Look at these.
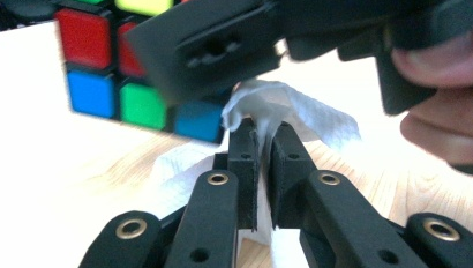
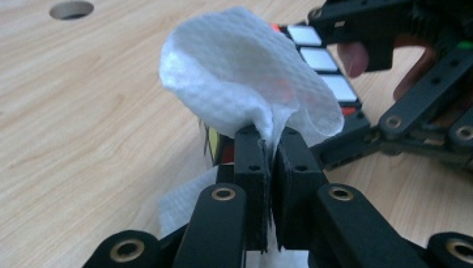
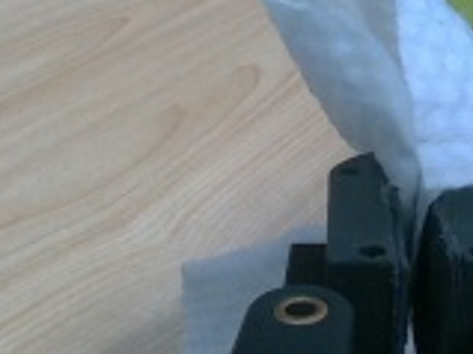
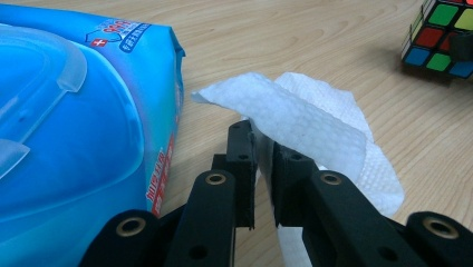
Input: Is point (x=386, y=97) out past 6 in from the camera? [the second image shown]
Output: yes
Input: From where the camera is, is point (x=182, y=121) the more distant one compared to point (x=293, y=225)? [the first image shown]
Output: no
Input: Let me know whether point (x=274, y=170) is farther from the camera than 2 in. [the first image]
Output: yes
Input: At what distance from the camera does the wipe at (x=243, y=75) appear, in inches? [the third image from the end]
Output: Looks like 4.0 in.
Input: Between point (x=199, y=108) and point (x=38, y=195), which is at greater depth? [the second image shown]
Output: The farther one is point (x=38, y=195).
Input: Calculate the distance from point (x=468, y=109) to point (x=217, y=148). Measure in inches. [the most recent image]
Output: Close to 8.9 in.
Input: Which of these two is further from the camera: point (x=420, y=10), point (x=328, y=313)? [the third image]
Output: That would be point (x=420, y=10).
